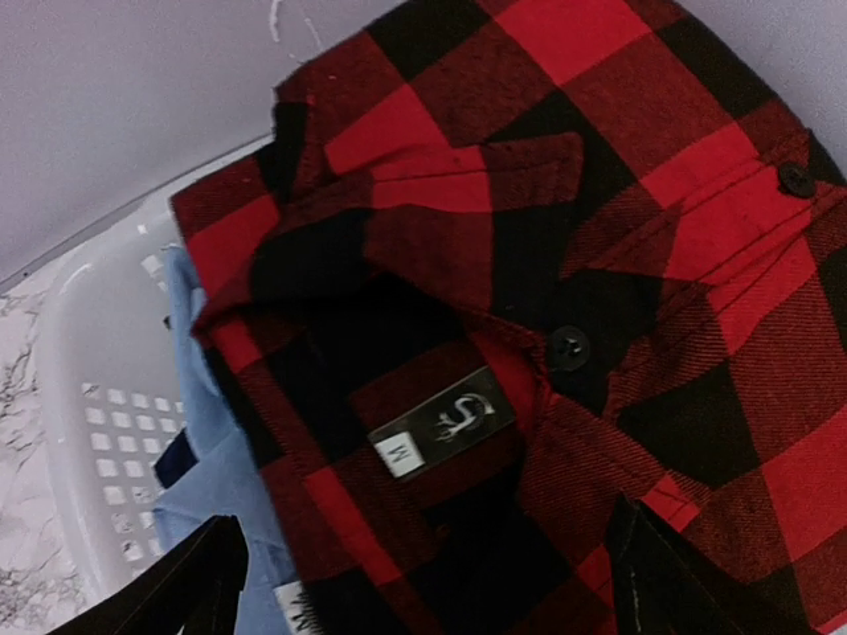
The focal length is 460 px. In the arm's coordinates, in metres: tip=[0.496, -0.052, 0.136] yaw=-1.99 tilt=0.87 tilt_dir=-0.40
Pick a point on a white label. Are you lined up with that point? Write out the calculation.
White label: pixel (399, 450)
Where the gripper would land, going straight down: (419, 538)
Offset right in the image ≈ -0.005 m
Offset up in the image ≈ 0.025 m
Image right, in the arm's axes = (cos(yaw), sin(yaw)) = (cos(-1.99), sin(-1.99)) = (-0.407, -0.913)
Image up, in the arm's axes = (-sin(yaw), cos(yaw)) = (0.913, -0.407)
Move = offset right × image right + offset up × image up = -0.005 × (-0.407, -0.913) + 0.025 × (0.913, -0.407) = (0.025, -0.006) m
Target = tip + move = (0.496, -0.052) + (0.025, -0.006) = (0.521, -0.058) m
Distance to move = √(0.025² + (-0.006)²) = 0.026 m
Lined up (within 0.02 m)? 0.026 ≥ 0.02, so no
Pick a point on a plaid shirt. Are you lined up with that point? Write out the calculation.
Plaid shirt: pixel (490, 175)
Where the gripper would land, going straight down: (419, 538)
Offset right in the image ≈ 0.022 m
Offset up in the image ≈ 0.095 m
Image right, in the arm's axes = (cos(yaw), sin(yaw)) = (cos(-1.99), sin(-1.99)) = (-0.407, -0.913)
Image up, in the arm's axes = (-sin(yaw), cos(yaw)) = (0.913, -0.407)
Move = offset right × image right + offset up × image up = 0.022 × (-0.407, -0.913) + 0.095 × (0.913, -0.407) = (0.078, -0.059) m
Target = tip + move = (0.496, -0.052) + (0.078, -0.059) = (0.574, -0.111) m
Distance to move = √(0.078² + (-0.059)²) = 0.098 m
Lined up (within 0.02 m)? 0.098 ≥ 0.02, so no
